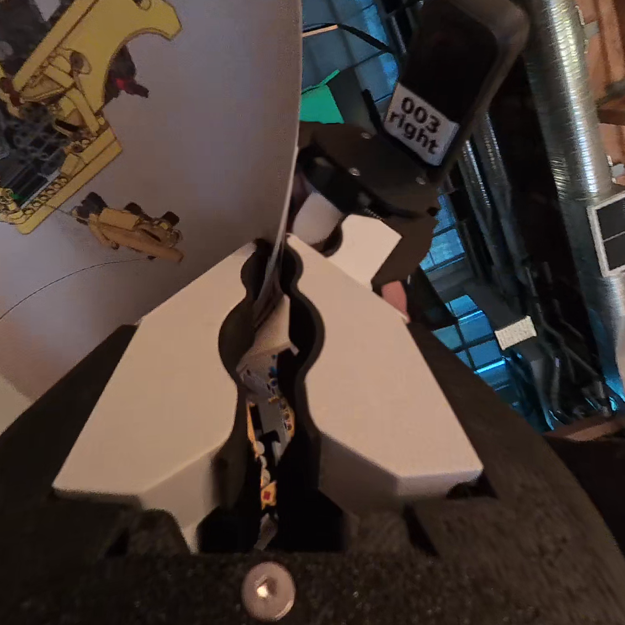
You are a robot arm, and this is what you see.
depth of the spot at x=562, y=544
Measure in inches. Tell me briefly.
The camera is separated from the spot at x=562, y=544 by 2.5 inches.
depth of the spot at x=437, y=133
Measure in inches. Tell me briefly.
The camera is separated from the spot at x=437, y=133 by 8.7 inches.
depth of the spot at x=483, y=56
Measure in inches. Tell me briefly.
The camera is separated from the spot at x=483, y=56 by 7.0 inches.
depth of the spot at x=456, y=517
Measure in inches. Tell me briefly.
The camera is separated from the spot at x=456, y=517 by 2.6 inches.
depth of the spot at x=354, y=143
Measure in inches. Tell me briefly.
The camera is separated from the spot at x=354, y=143 by 9.2 inches.
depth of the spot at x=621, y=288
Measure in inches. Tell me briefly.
The camera is separated from the spot at x=621, y=288 by 159.0 inches.
